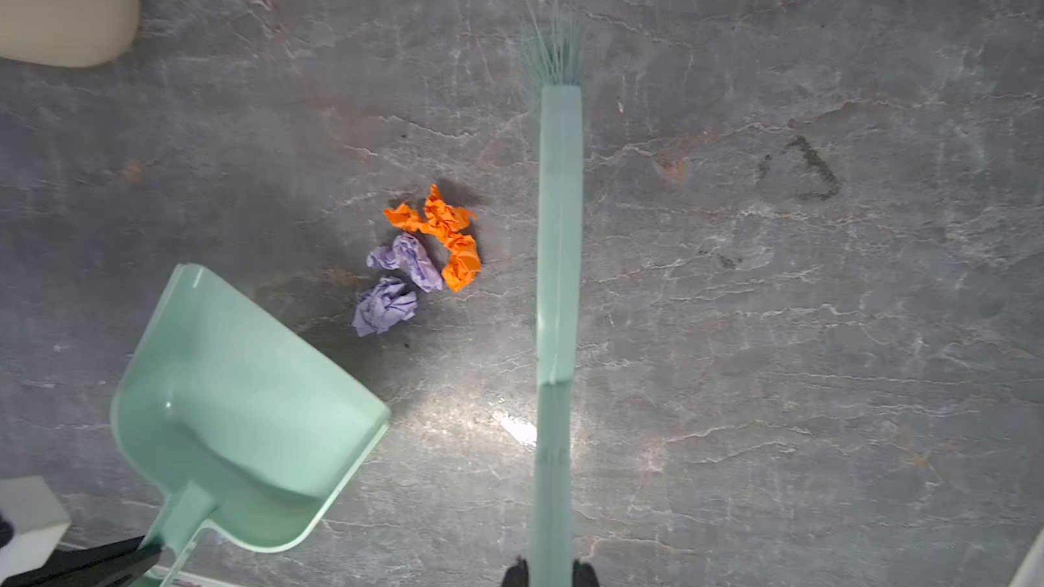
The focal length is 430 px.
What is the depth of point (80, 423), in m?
0.384
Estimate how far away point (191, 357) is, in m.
0.278
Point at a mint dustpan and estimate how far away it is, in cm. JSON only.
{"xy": [248, 426], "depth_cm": 28.7}
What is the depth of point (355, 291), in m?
0.319
